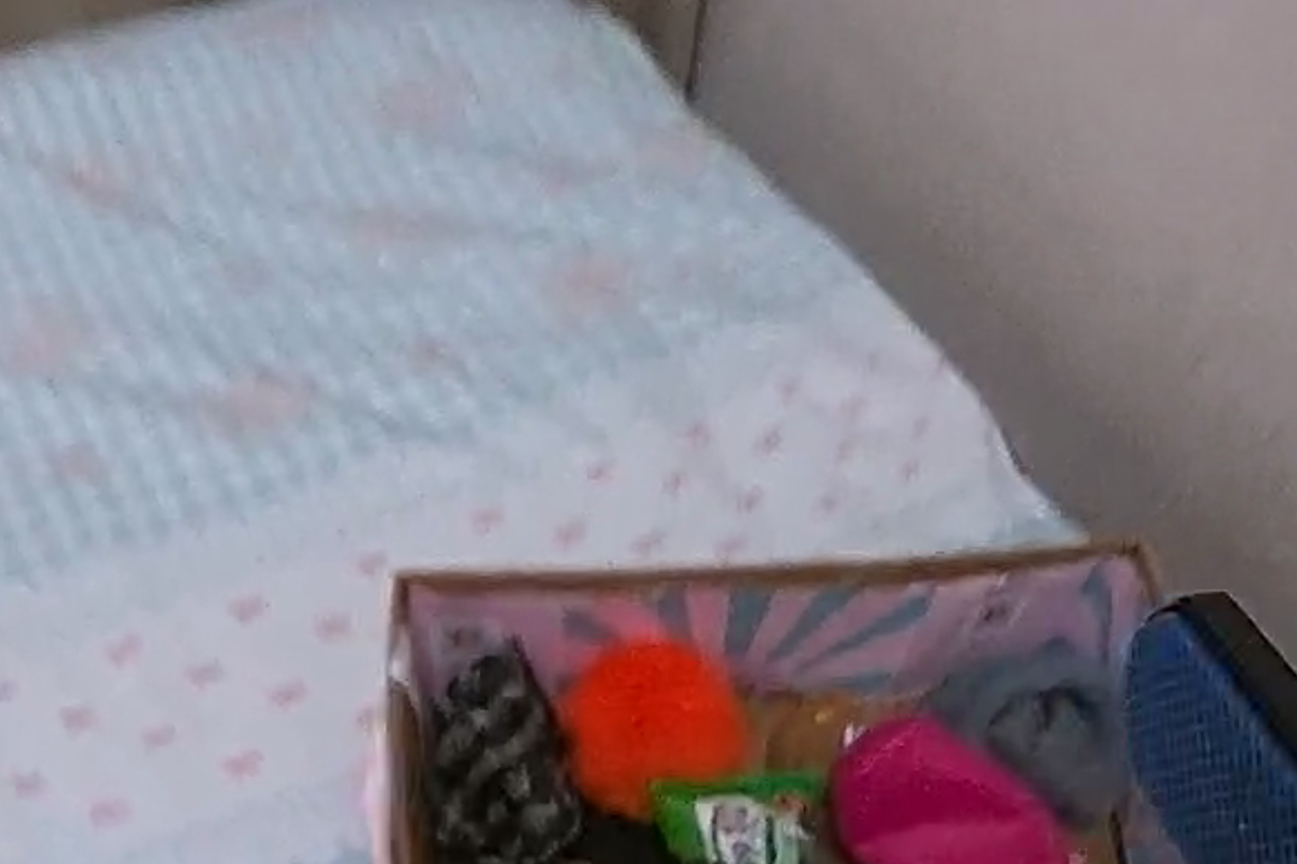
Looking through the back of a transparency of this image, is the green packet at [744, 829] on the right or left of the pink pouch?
right

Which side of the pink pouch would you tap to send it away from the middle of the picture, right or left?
left

